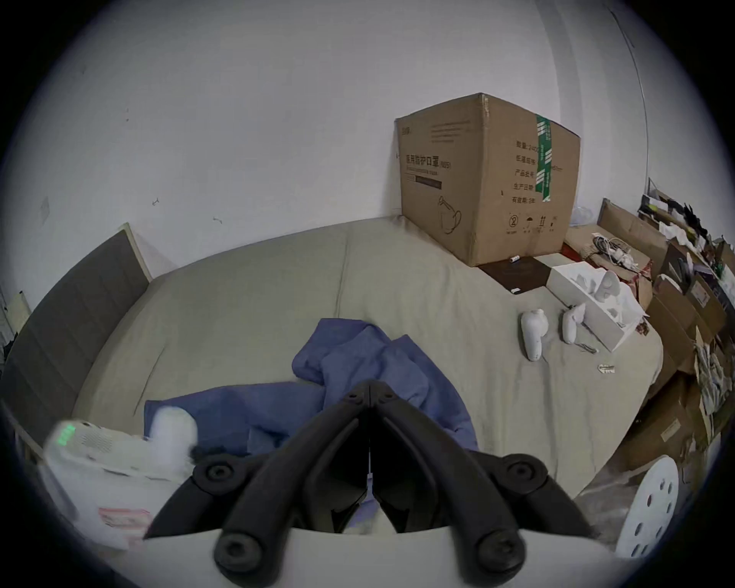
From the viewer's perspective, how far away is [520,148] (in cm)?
41.1

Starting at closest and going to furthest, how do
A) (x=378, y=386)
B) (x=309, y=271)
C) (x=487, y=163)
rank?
(x=378, y=386)
(x=487, y=163)
(x=309, y=271)

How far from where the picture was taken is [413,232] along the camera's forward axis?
0.851 metres

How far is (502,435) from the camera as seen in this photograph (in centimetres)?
23.1

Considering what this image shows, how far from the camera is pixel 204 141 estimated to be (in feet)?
2.074

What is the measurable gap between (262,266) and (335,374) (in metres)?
0.575

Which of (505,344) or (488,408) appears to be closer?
(488,408)

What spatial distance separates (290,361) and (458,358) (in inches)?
12.04

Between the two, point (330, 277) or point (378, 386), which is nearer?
point (378, 386)

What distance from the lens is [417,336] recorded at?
0.407m

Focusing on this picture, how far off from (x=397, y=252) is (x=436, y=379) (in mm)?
484

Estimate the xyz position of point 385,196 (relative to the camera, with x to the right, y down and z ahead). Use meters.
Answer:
(0.091, -0.488, 1.017)

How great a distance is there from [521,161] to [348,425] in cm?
71.0

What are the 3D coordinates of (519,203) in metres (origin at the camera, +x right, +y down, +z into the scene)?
(0.454, -0.272, 0.511)

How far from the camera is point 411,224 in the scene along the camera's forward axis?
0.940m

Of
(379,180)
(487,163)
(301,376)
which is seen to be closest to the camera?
(301,376)

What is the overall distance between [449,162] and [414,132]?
0.286m

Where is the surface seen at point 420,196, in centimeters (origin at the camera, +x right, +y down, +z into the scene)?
(21.9, -40.6, 82.3)

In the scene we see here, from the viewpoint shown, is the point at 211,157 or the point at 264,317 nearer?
the point at 264,317

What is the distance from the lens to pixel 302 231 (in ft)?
3.308

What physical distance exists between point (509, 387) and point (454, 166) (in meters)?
0.599

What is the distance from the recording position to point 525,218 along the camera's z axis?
1.785 feet

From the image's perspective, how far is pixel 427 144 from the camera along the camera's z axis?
0.644 meters
